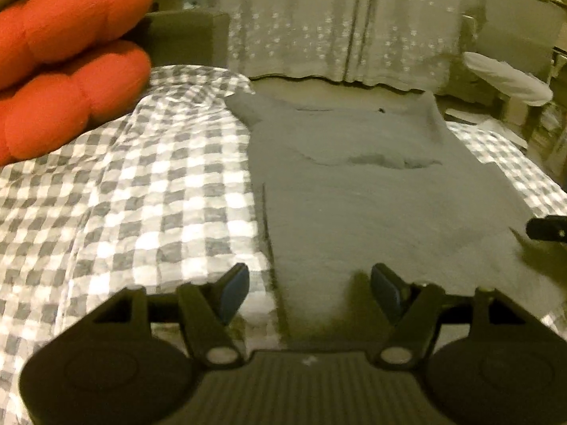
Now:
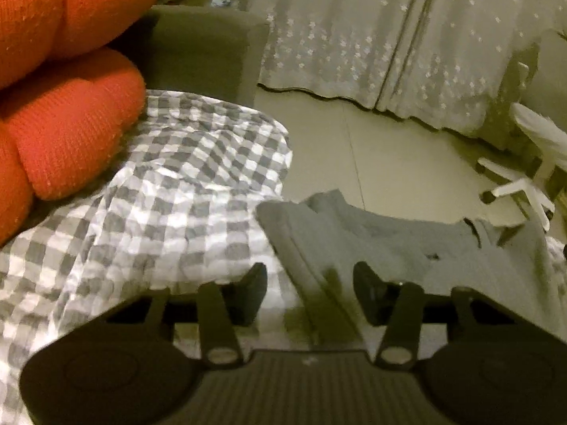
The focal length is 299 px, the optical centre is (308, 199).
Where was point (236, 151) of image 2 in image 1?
[214, 97]
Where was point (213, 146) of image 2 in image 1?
[198, 91]
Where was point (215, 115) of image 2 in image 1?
[198, 76]
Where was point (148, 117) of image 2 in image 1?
[151, 86]
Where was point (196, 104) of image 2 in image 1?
[184, 71]
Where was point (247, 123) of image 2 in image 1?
[220, 79]
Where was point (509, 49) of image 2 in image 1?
[461, 8]
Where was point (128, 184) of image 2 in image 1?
[149, 104]
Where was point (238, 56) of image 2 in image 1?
[208, 36]
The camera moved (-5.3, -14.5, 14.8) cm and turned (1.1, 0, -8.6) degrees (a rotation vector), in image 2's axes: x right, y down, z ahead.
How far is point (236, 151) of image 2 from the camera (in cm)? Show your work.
Match in image 1: (214, 97)
Lens distortion: too large to triangulate
Depth by eye ≈ 37.4 cm
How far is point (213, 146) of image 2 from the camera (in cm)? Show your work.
Match in image 1: (198, 91)
Lens distortion: too large to triangulate
Depth by eye ≈ 32.8 cm
